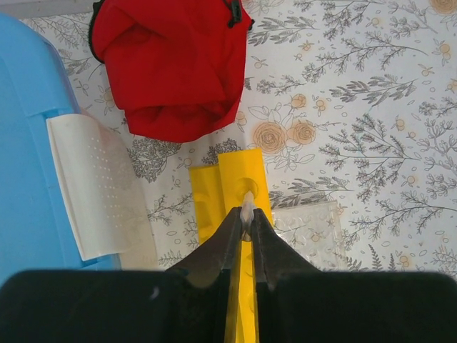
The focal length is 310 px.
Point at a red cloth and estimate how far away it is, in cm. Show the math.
Location: (169, 49)
Edge pixels: (107, 71), (243, 71)
Apparent size = 243 - 107 = 136 px
Real size ≈ 14.6 cm
Depth = focal length · real size / apparent size = 310 · 14.6 / 136 = 33.3 cm
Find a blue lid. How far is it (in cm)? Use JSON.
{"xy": [9, 89], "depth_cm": 17.1}
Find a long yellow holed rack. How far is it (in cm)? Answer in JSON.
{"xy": [224, 181], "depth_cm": 26.6}
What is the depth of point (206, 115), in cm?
35.0
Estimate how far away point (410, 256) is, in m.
0.356
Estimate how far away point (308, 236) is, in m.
0.353
